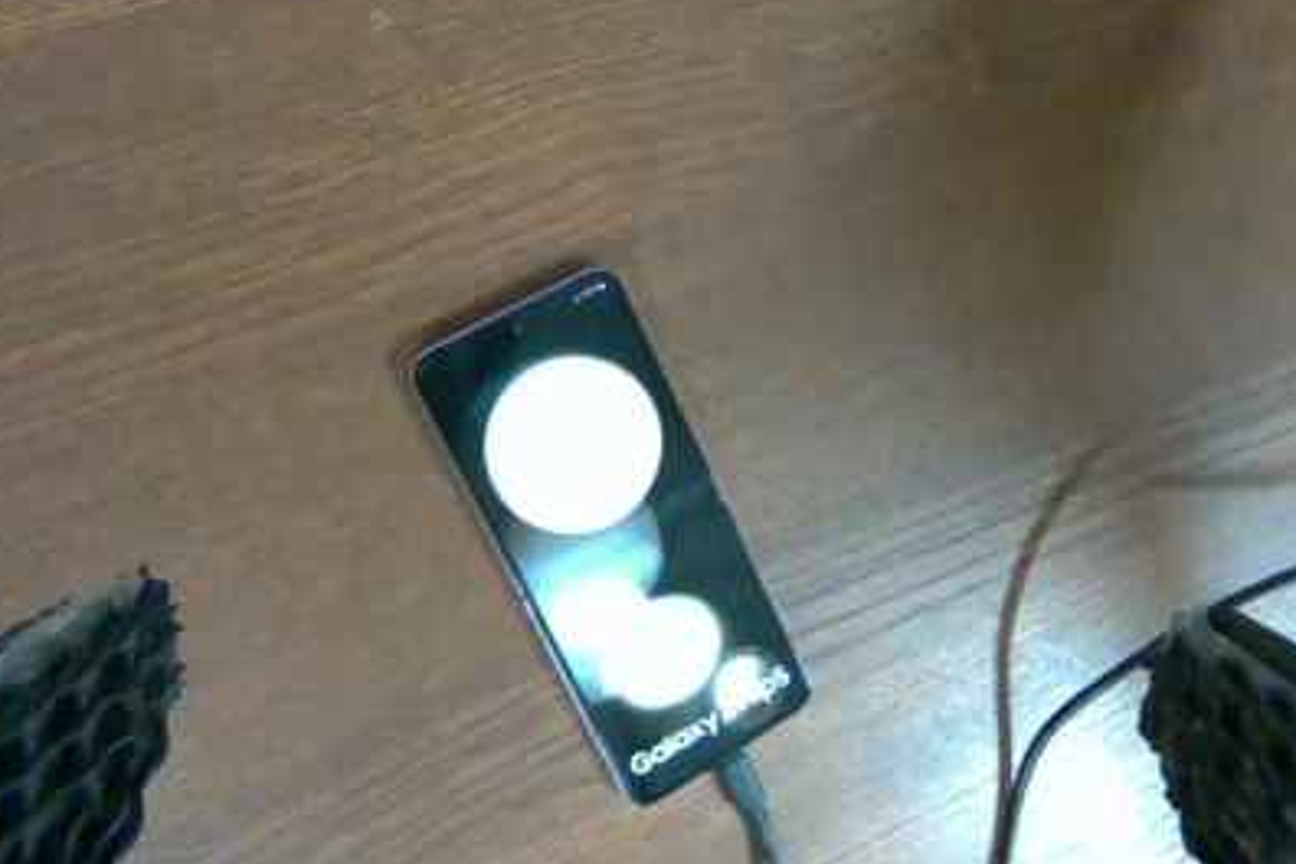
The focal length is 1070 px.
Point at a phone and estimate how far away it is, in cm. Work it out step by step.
Location: (541, 387)
Edges: (506, 312), (727, 754)
Apparent size = √((727 − 506)² + (754 − 312)²) = 494 px
True size ≈ 16.2 cm
Distance from the camera = focal length × true size / apparent size = 1070 × 16.2 / 494 = 35.1 cm
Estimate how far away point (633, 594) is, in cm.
34.1
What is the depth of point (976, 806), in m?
0.381
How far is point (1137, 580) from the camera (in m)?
0.400
